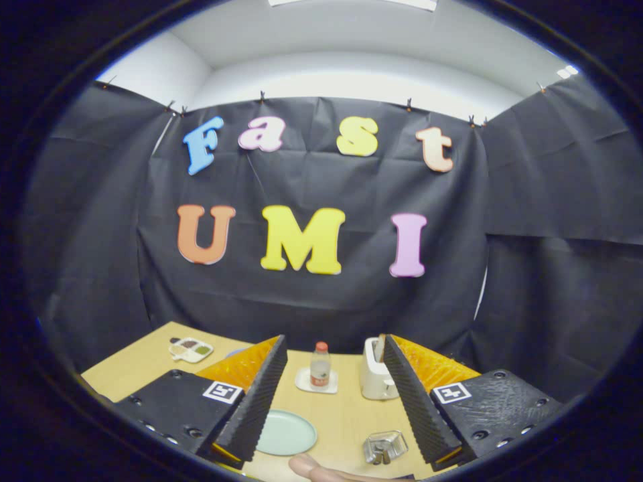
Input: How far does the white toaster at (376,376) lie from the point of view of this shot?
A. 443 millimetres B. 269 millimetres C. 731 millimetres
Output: A.
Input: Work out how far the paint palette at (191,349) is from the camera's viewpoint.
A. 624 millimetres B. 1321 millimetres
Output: A.
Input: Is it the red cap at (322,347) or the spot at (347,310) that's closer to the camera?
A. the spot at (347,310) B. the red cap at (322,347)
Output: B.
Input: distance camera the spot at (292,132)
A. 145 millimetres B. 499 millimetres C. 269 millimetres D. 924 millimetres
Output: D.
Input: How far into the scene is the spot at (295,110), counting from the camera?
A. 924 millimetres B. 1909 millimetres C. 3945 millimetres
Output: A.
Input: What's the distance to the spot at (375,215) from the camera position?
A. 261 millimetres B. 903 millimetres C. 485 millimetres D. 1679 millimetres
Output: B.
